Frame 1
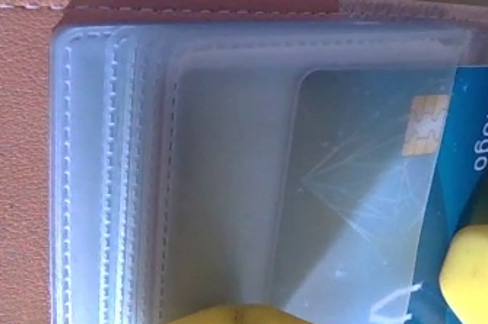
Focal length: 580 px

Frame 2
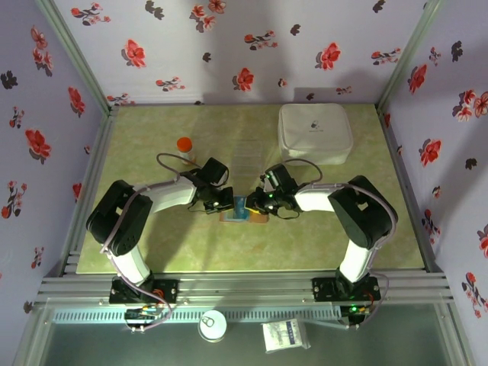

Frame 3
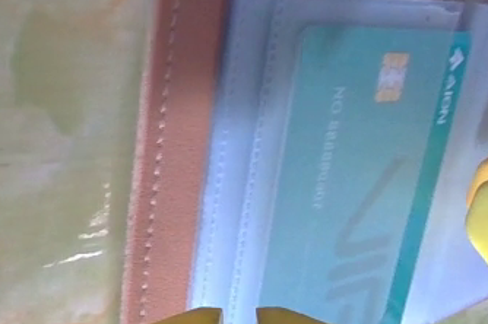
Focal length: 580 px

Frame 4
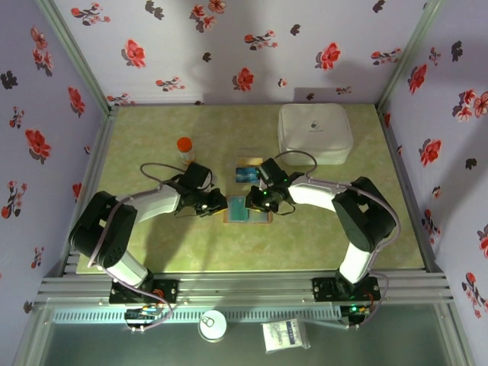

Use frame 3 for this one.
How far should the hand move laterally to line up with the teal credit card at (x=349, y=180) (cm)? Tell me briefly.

About 2.4cm right, I think.

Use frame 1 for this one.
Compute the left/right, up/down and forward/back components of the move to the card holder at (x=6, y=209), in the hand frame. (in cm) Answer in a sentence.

The card holder at (x=6, y=209) is 3.2cm left, 2.3cm up and 0.6cm back.

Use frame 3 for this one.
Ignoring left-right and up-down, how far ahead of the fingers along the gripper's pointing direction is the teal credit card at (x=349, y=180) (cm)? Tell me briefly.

3.7cm or so.

